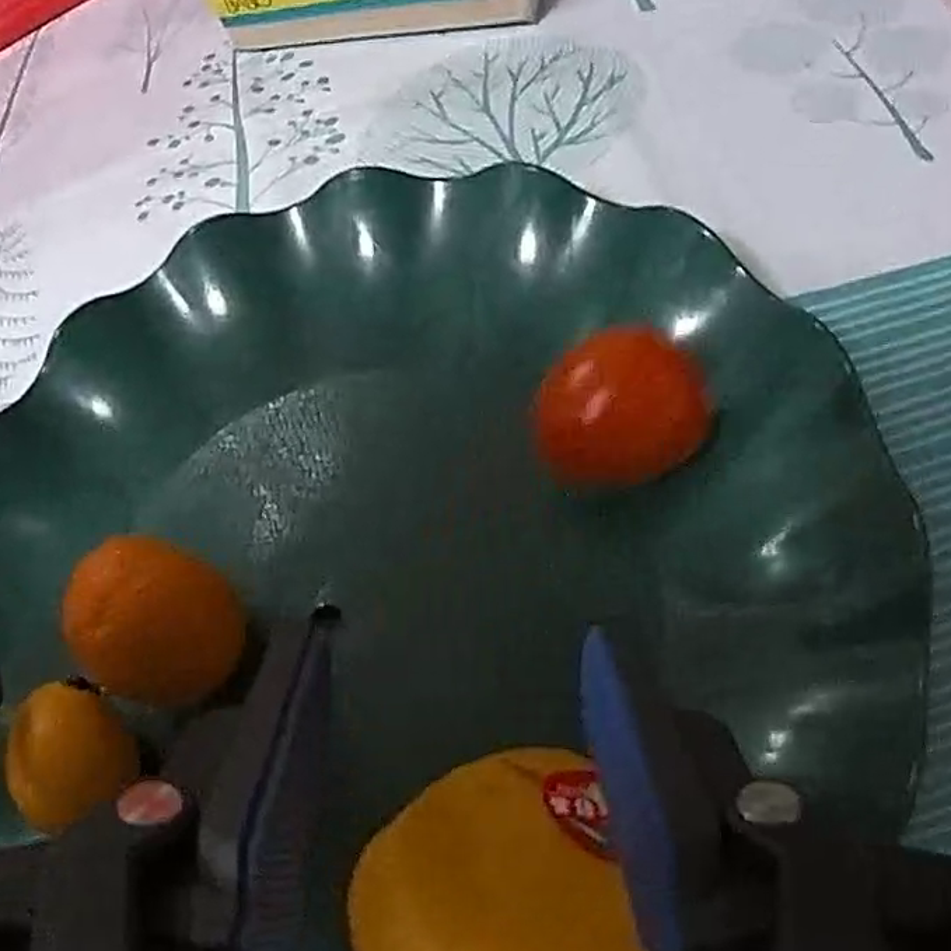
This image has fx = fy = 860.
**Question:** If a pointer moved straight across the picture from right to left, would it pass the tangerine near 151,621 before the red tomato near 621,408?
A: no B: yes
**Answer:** A: no

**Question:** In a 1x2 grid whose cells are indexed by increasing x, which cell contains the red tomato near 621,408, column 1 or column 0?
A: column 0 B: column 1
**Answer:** B: column 1

